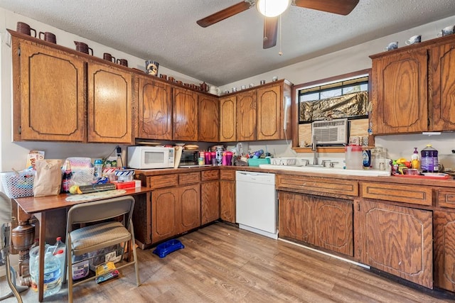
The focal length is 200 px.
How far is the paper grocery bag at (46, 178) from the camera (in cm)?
171.7
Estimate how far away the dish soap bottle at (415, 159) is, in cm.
195.9
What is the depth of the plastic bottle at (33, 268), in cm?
162.3
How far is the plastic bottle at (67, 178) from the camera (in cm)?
187.4
